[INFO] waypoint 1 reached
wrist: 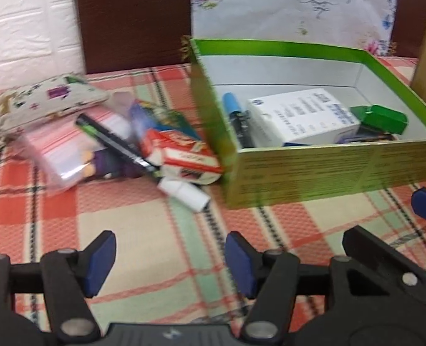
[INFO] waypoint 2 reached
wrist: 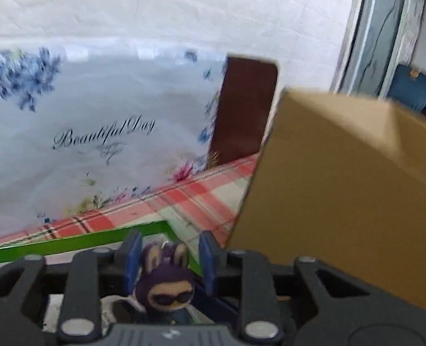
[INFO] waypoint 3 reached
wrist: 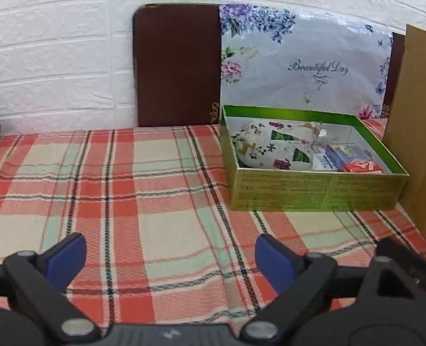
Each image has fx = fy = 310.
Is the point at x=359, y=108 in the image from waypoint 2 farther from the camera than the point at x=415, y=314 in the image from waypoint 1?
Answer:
Yes
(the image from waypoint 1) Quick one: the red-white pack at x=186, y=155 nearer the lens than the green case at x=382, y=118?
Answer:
Yes
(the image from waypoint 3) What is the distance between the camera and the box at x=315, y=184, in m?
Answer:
0.402m
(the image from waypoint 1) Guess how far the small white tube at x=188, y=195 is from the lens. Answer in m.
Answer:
0.253m
